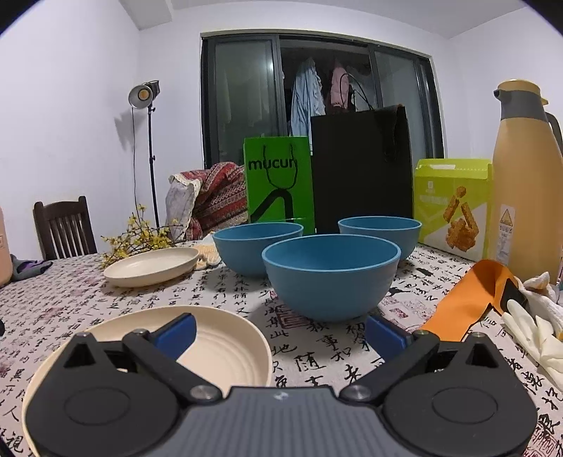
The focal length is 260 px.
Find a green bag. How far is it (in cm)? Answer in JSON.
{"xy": [278, 186], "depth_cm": 66.9}
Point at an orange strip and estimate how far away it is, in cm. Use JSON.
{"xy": [468, 302], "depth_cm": 25.2}
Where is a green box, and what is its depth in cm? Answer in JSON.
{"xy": [452, 207], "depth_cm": 44.5}
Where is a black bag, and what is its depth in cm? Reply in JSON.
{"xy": [362, 169], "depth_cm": 60.7}
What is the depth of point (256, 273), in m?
0.406
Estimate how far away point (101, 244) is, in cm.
134.3
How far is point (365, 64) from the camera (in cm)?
233.2
